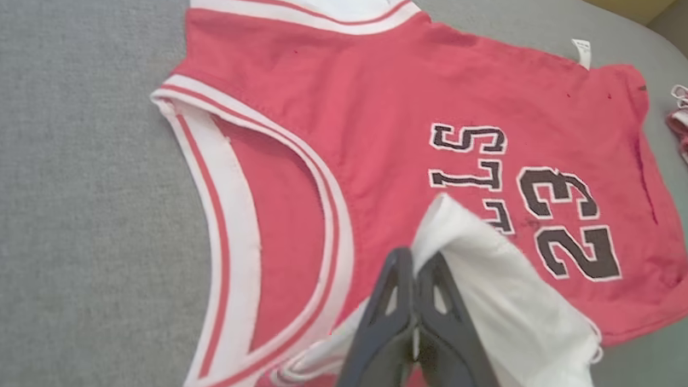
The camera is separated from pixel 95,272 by 0.18 m.
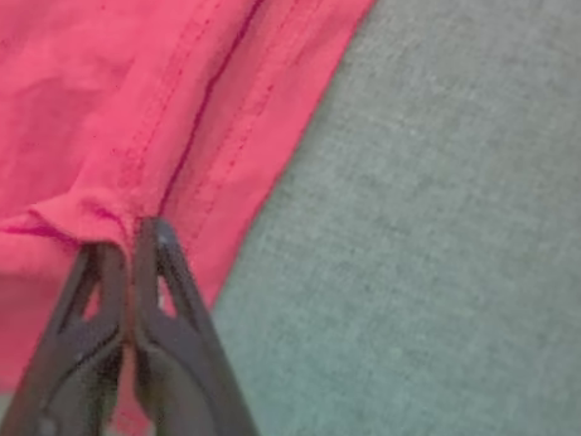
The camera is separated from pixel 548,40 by 0.17 m.
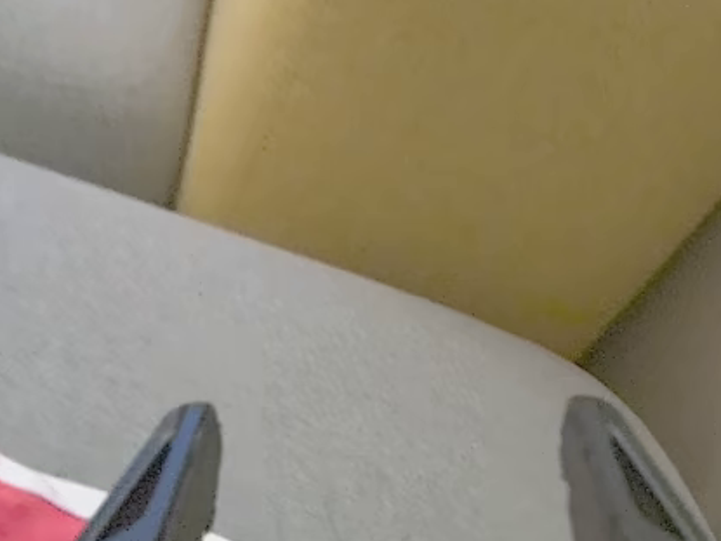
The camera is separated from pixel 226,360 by 0.37 m.
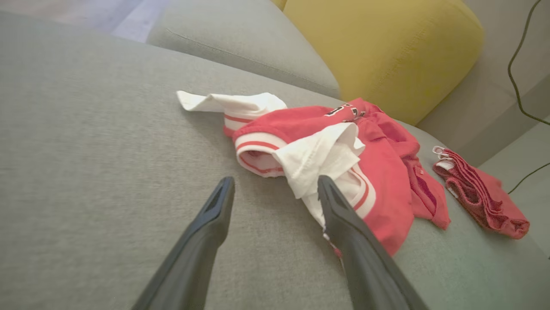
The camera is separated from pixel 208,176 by 0.17 m.
